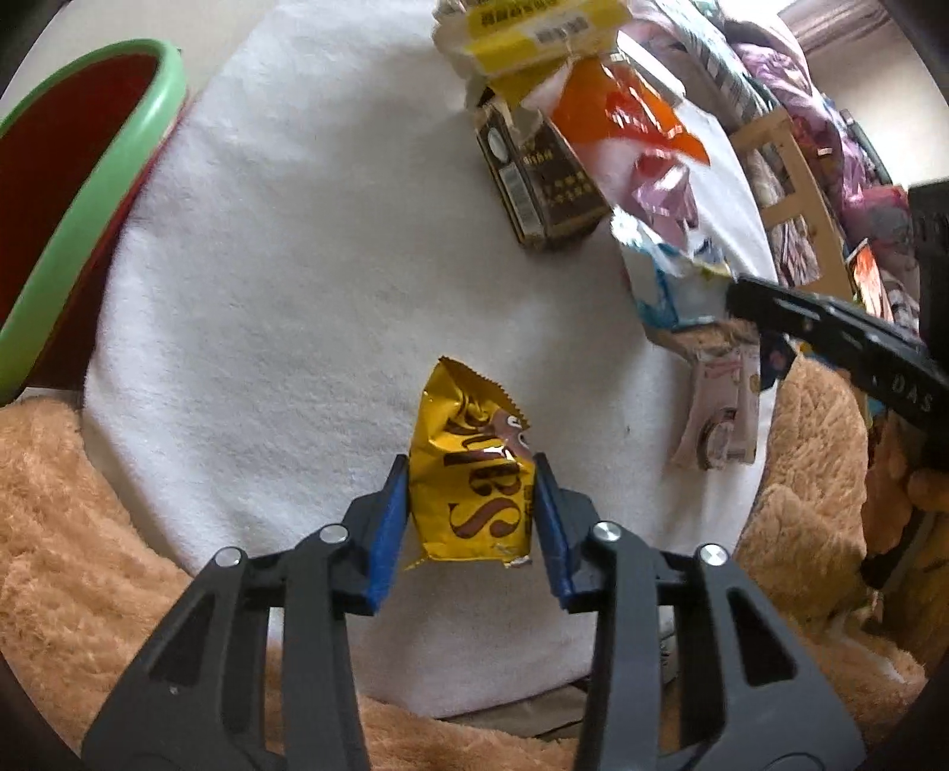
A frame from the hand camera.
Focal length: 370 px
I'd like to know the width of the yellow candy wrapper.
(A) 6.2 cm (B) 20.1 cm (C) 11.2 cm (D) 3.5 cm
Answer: (D)
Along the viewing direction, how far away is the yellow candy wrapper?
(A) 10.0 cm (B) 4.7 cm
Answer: (A)
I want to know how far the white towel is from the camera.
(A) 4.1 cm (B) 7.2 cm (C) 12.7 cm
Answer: (C)
